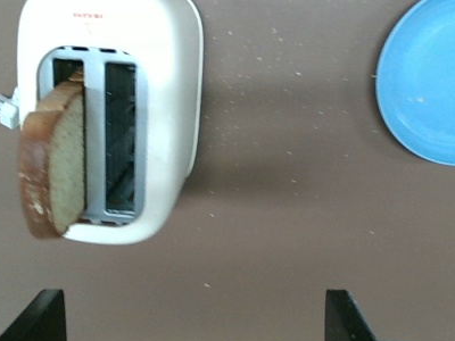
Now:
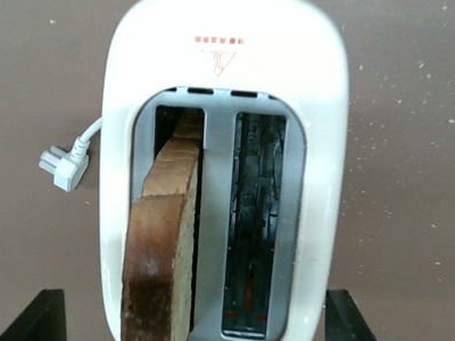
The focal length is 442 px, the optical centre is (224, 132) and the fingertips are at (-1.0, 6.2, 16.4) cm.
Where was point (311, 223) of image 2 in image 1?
[155, 135]
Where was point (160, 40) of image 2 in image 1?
[51, 15]
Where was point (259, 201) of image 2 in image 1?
[128, 124]
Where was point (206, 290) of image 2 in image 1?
[94, 182]
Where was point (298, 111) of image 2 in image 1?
[141, 62]
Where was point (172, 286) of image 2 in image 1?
[49, 160]
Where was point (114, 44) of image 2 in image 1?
[22, 18]
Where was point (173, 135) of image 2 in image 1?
[68, 79]
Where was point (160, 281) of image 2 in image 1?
[40, 155]
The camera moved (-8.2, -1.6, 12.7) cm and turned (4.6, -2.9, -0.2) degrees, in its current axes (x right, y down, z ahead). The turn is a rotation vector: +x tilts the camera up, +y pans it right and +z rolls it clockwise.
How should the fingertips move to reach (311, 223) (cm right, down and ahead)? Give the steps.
Same point in image 1: (155, 135)
Lens distortion: small
Without the rotation = (155, 135) rotated by (-4.6, 2.9, 0.2) degrees = (177, 170)
Disparity in x = 177 − 311 = -134 px
Pixels from centre = 177 − 224 = -47 px
Depth = (focal length × move right − pixels from centre × move ahead) / disparity = (442 × (-8.2) − (-47) × 12.7) / (-134) = (-3624.4 − (-596.9)) / (-134) = -3027.5 / (-134) = 22.6 cm
Right of the camera = (x − centre x) × depth / focal length = (311 − 224) × 22.6 / 442 = 4.4 cm
Down from the camera = (y − centre y) × depth / focal length = (223 − 132) × 22.6 / 442 = 4.7 cm
From the fingertips = (right, down, depth) − fingertips = (4.4, 4.7, 22.6) − (-1.0, 6.2, 16.4) = (5.4, -1.5, 6.2) cm
Between the fingers? no
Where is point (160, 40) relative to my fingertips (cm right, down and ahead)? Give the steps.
Same point in image 1: (51, 15)
Lens distortion: small
Without the rotation = (51, 15) rotated by (-4.6, 2.9, 0.2) degrees = (79, 53)
Disparity in x = 79 − 160 = -81 px
Pixels from centre = 79 − 224 = -145 px
Depth = (focal length × move right − pixels from centre × move ahead) / disparity = (442 × (-8.2) − (-145) × 12.7) / (-81) = (-3624.4 − (-1841.5)) / (-81) = -1782.9 / (-81) = 22.0 cm
Right of the camera = (x − centre x) × depth / focal length = (160 − 224) × 22.0 / 442 = -3.2 cm
Down from the camera = (y − centre y) × depth / focal length = (40 − 132) × 22.0 / 442 = -4.6 cm
From the fingertips = (right, down, depth) − fingertips = (-3.2, -4.6, 22.0) − (-1.0, 6.2, 16.4) = (-2.2, -10.8, 5.6) cm
Between the fingers? no
